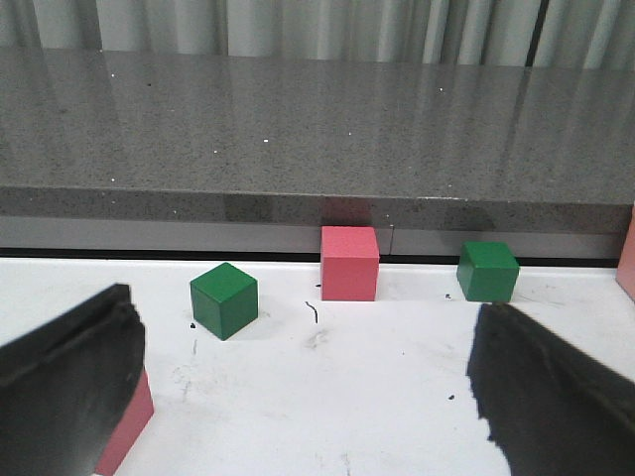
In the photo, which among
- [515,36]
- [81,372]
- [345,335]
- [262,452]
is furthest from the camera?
[515,36]

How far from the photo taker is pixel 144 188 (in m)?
0.540

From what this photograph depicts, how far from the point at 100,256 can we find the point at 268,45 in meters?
0.656

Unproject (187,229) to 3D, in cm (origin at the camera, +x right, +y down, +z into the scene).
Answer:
(-15.4, 1.6, 57.1)

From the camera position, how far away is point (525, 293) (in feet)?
1.820

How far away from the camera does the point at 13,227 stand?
567 millimetres

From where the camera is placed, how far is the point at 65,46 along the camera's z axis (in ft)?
3.516

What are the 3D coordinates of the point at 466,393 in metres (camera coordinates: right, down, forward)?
(0.131, 0.157, 0.433)

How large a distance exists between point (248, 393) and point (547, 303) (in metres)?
0.339

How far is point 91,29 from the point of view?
1.073 meters

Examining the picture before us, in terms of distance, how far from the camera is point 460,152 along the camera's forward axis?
66.0 cm

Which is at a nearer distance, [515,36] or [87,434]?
[87,434]

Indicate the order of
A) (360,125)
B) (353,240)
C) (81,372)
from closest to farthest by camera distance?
(81,372)
(353,240)
(360,125)

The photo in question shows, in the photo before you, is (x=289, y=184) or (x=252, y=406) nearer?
(x=252, y=406)

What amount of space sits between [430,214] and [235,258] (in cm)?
23.8

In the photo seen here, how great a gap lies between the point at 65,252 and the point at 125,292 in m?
0.563

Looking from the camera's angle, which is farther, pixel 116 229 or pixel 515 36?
pixel 515 36

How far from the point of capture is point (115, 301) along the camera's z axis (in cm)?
9.0

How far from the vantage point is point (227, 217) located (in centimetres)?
56.0

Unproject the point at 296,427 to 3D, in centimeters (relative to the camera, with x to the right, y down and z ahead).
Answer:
(-1.8, 17.2, 39.7)

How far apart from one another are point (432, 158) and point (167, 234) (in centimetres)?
34.8

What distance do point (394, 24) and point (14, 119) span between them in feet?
2.404

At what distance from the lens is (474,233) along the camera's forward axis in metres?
0.573
